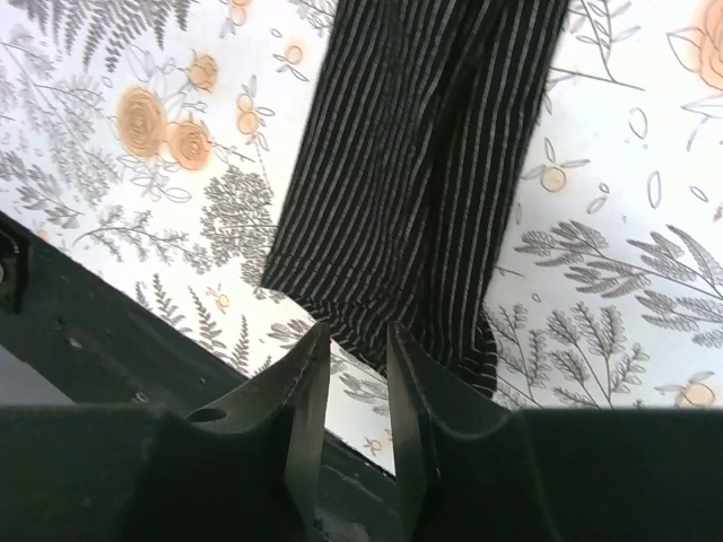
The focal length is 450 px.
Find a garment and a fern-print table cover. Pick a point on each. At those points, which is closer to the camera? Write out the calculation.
Garment: pixel (425, 107), depth ≈ 18.1 cm
Fern-print table cover: pixel (154, 115), depth ≈ 25.6 cm
Compare the depths: 18.1 < 25.6
Closer: garment
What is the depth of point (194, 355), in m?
0.284
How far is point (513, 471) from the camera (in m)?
0.038
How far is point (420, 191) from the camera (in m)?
0.189
